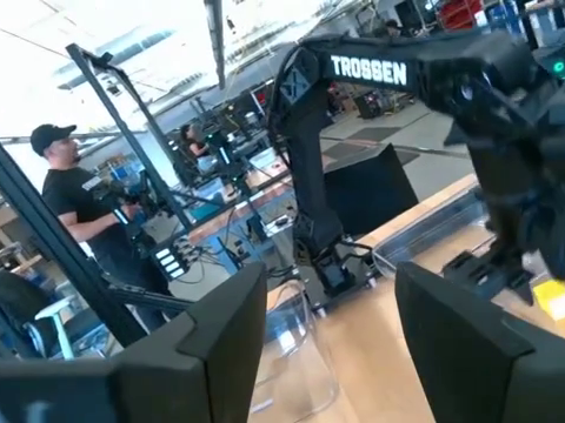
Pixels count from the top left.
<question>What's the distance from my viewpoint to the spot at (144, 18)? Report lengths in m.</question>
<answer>approx. 4.557 meters</answer>
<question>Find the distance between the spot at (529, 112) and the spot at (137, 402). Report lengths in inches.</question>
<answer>approx. 13.6 inches</answer>
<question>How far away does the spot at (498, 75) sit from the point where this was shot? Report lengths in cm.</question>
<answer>approx. 29.2 centimeters</answer>
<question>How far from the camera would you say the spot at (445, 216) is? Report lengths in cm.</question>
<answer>approx. 68.5 centimeters</answer>
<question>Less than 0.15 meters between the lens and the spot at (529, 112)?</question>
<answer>no</answer>
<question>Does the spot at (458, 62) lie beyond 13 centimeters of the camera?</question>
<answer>yes</answer>
